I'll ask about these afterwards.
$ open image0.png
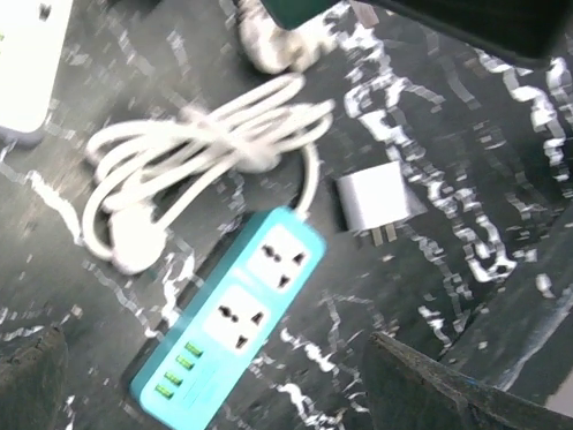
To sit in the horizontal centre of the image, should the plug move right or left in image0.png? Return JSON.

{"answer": "left"}

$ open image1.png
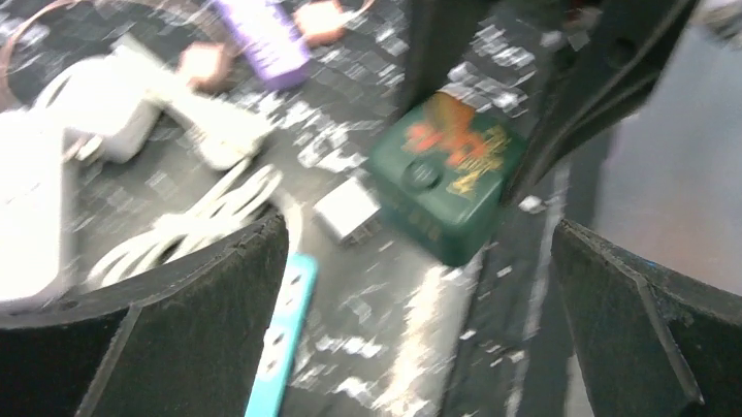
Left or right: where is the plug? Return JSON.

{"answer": "left"}

